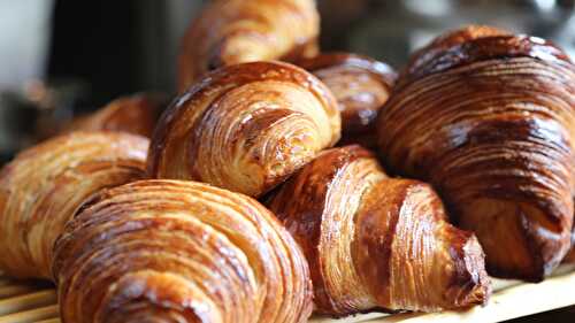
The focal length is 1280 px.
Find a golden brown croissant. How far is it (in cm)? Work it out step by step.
Location: (377, 239)
Edges: (285, 184), (483, 301)
Size in the image = √((483 - 285)² + (301 - 184)²) = 230 px
True size ≈ 9.5 cm
Depth = focal length × true size / size in the image = 1280 × 9.5 / 230 = 52.9 cm
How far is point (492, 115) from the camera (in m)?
0.57
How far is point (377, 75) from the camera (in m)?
0.66
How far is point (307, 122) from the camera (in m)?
0.55
